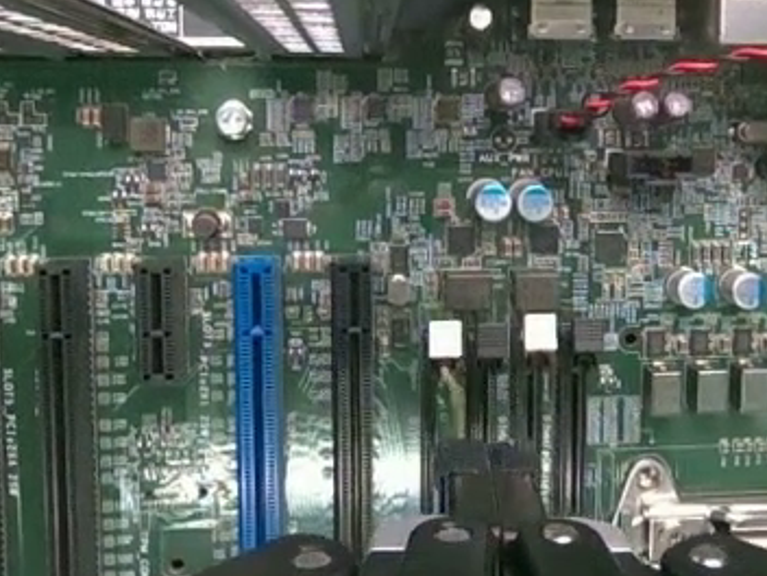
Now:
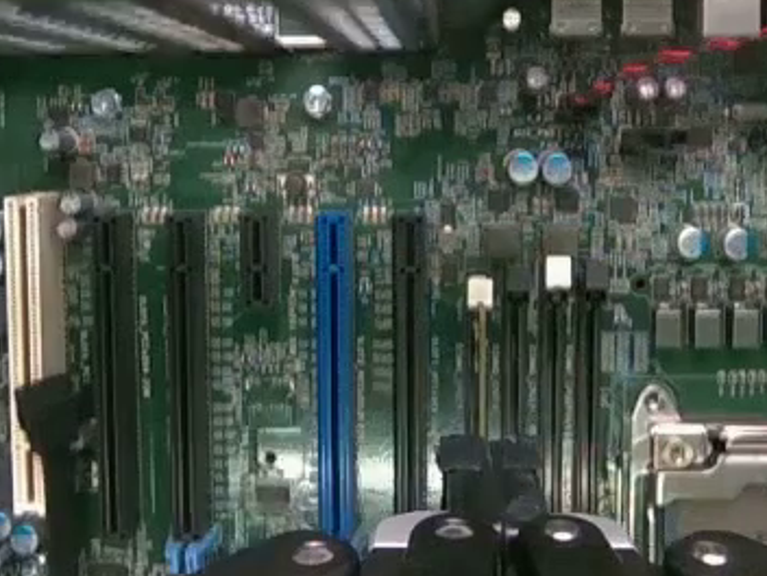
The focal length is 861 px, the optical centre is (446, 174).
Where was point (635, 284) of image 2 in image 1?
[624, 339]
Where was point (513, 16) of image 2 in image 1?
[481, 14]
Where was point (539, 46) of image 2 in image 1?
[510, 52]
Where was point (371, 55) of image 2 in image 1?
[304, 61]
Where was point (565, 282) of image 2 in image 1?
[549, 343]
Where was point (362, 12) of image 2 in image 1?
[300, 4]
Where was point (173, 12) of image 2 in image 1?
[23, 4]
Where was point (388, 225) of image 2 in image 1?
[326, 274]
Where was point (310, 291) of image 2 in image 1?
[227, 357]
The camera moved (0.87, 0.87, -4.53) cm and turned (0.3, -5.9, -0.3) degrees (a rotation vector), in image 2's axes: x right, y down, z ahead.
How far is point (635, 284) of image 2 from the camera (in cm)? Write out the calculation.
Same point in image 1: (624, 339)
Lens distortion: small
With the camera's turn undone = (624, 339) rotated by (-0.3, 5.9, 0.3) degrees = (718, 349)
Parallax in x = 718 − 635 = 83 px
Pixels from centre = 718 − 446 = 272 px
Depth = (focal length × move right − pixels from centre × move ahead) / parallax = (861 × 0.87 − 272 × (-4.53)) / 83 = (749.07 − (-1232.16)) / 83 = 1981.23 / 83 = 23.9 cm
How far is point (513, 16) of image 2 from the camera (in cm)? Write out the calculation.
Same point in image 1: (481, 14)
Lens distortion: small
With the camera's turn undone = (481, 14) rotated by (-0.3, 5.9, 0.3) degrees = (571, 18)
Parallax in x = 571 − 513 = 58 px
Pixels from centre = 571 − 446 = 125 px
Depth = (focal length × move right − pixels from centre × move ahead) / parallax = (861 × 0.87 − 125 × (-4.53)) / 58 = (749.07 − (-566.25)) / 58 = 1315.32 / 58 = 22.7 cm
